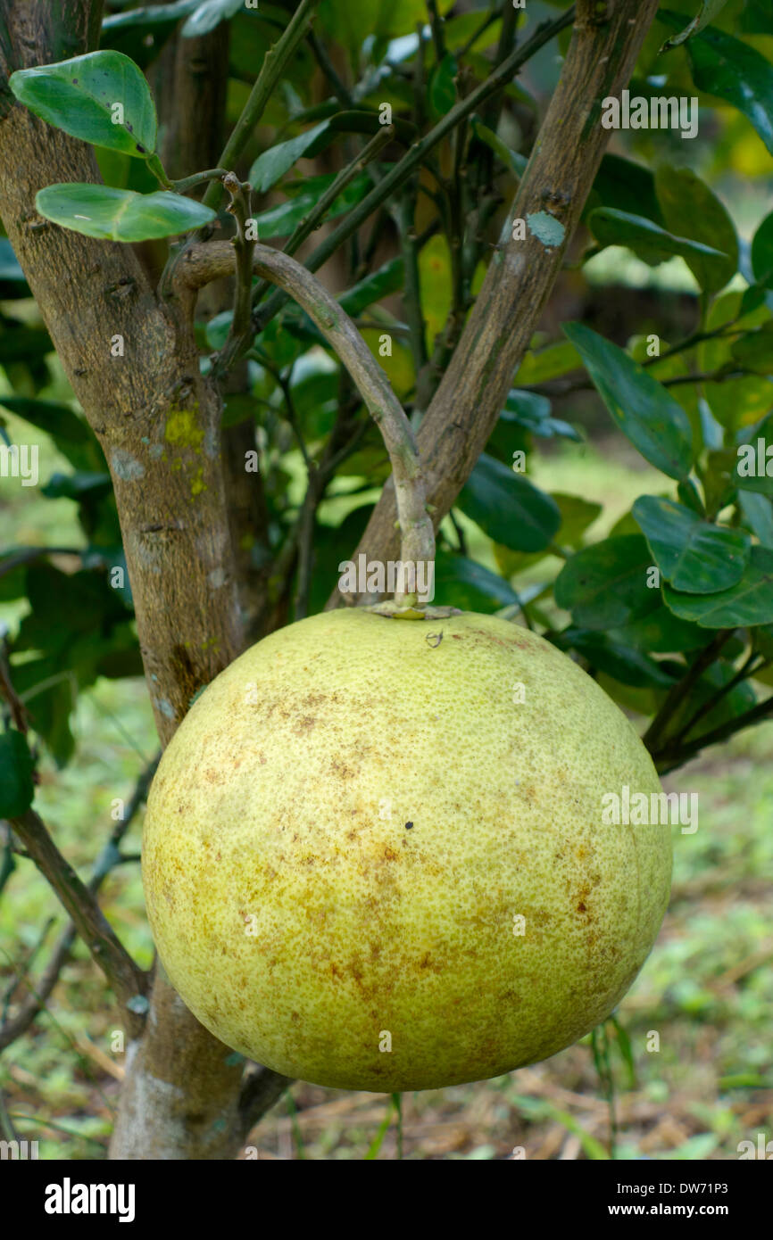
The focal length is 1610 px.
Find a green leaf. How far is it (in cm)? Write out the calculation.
Location: (120, 212)
Edge pixels: (37, 205), (215, 219)
Size in pixels = √((215 - 37)² + (219 - 205)²) = 179 px
Actual size ≈ 5.4 cm
Distance from the camera = focal length × actual size / size in pixels = 1610 × 5.4 / 179 = 48.6 cm
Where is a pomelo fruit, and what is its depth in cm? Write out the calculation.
Location: (403, 851)
Edge pixels: (143, 862), (668, 839)
Size in pixels = √((668 - 143)² + (862 - 839)²) = 526 px
Actual size ≈ 17.6 cm
Distance from the camera = focal length × actual size / size in pixels = 1610 × 17.6 / 526 = 53.9 cm
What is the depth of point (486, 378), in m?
0.649
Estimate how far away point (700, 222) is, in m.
0.770
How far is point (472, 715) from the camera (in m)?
0.546
